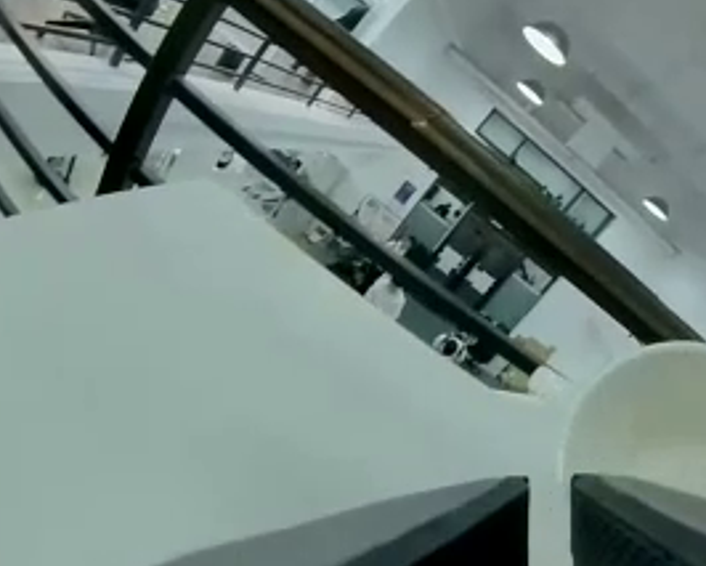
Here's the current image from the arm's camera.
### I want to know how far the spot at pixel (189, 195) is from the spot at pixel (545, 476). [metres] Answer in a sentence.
The distance separating the spot at pixel (189, 195) and the spot at pixel (545, 476) is roughly 0.543 m.

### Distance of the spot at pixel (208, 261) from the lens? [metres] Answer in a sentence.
The z-distance from the camera to the spot at pixel (208, 261) is 0.431 m.

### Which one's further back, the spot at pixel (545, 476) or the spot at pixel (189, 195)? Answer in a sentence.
Of the two, the spot at pixel (545, 476) and the spot at pixel (189, 195), the farther is the spot at pixel (189, 195).

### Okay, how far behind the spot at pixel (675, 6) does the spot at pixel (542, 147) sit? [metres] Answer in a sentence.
The camera's distance to the spot at pixel (542, 147) is greater than its distance to the spot at pixel (675, 6) by 3.605 m.

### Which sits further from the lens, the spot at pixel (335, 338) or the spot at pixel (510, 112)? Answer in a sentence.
Of the pair the spot at pixel (510, 112) and the spot at pixel (335, 338), the one farther out is the spot at pixel (510, 112).

